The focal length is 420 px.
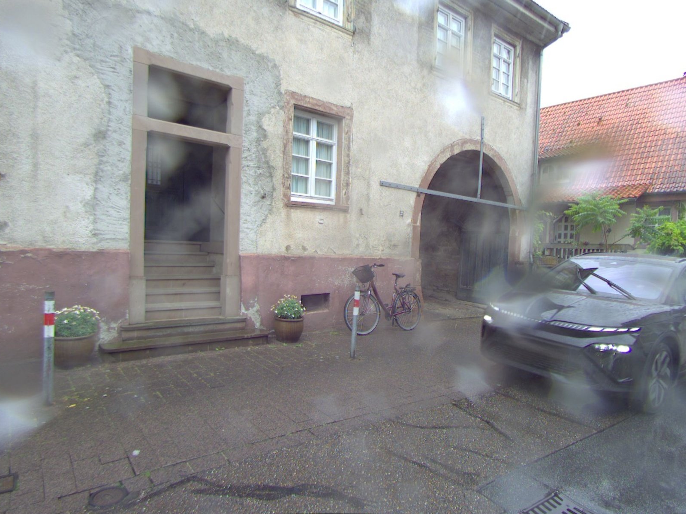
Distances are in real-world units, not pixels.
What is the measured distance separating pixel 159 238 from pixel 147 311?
5.94 ft

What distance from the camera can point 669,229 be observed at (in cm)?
1485

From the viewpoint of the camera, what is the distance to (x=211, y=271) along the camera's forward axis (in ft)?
21.9

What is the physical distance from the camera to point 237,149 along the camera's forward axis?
607 cm

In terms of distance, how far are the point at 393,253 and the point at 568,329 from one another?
3726 millimetres

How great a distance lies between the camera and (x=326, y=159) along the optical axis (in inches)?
291

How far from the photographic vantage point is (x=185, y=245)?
7.36m

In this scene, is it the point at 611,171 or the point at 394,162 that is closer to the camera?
the point at 394,162

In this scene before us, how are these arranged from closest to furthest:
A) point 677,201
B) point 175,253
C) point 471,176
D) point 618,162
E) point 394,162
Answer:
point 175,253
point 394,162
point 471,176
point 677,201
point 618,162

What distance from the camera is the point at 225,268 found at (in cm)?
609

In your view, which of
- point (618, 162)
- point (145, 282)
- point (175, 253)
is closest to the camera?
point (145, 282)

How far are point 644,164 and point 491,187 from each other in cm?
1138

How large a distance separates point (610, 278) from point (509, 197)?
637 cm

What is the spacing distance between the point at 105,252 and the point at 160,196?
7.92 ft

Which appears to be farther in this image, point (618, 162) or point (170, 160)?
point (618, 162)

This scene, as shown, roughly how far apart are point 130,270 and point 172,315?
882 millimetres

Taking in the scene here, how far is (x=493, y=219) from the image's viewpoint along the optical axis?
37.3 feet

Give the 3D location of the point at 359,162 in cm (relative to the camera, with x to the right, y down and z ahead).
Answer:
(29, -162, 758)

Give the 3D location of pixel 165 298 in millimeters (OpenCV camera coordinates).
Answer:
(-2564, 580, 6027)

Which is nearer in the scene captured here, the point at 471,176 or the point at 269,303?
the point at 269,303

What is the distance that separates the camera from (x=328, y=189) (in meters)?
7.47

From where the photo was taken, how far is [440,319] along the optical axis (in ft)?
29.1

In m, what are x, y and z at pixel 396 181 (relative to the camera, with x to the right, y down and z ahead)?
(1.02, -1.39, 8.18)
